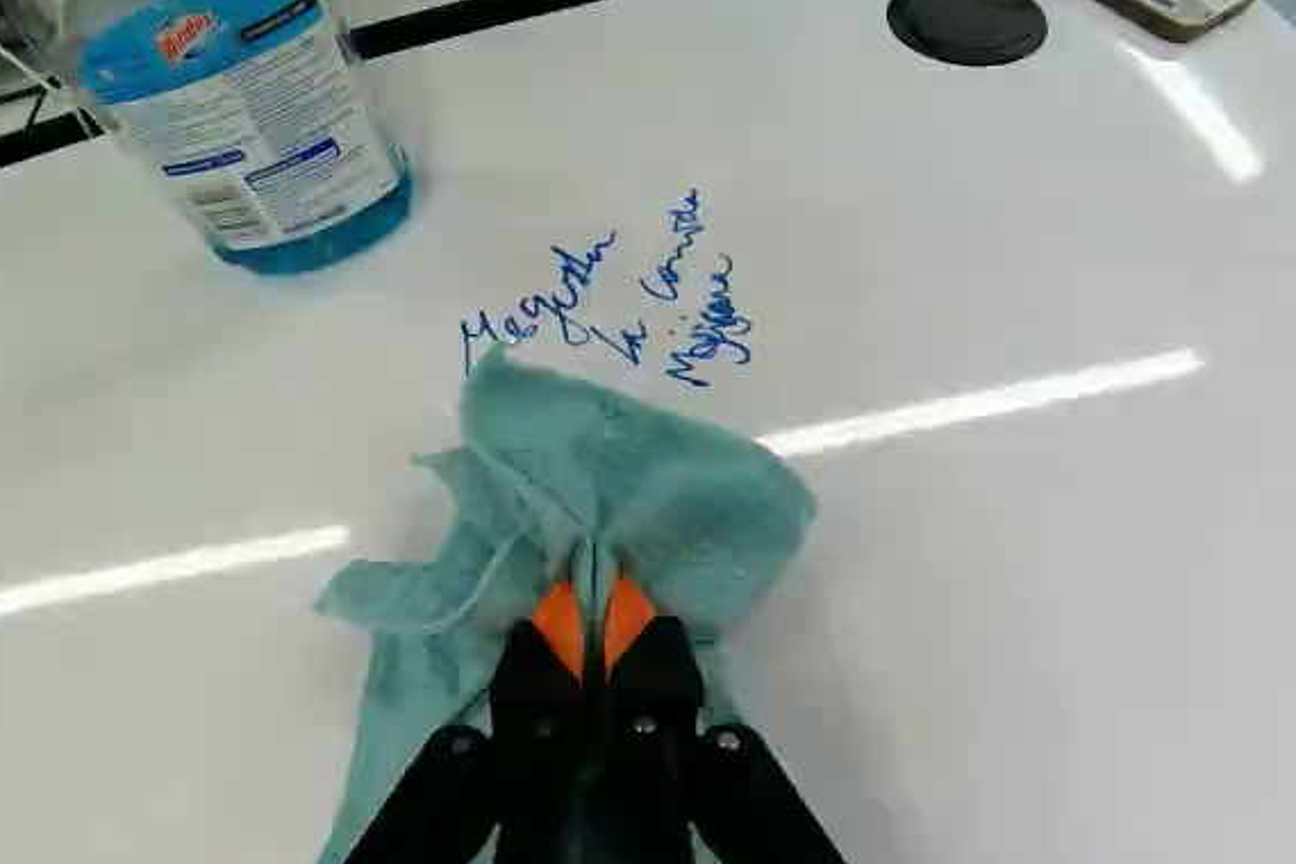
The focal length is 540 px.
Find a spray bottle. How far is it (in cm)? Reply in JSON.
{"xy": [262, 137], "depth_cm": 22.9}
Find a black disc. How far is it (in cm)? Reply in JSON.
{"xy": [967, 19], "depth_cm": 31.1}
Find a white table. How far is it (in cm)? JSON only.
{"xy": [1024, 694], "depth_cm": 19.1}
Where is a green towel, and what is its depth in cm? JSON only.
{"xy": [637, 478], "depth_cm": 16.4}
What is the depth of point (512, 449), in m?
0.169
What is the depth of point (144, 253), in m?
0.310
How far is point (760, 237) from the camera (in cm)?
27.2
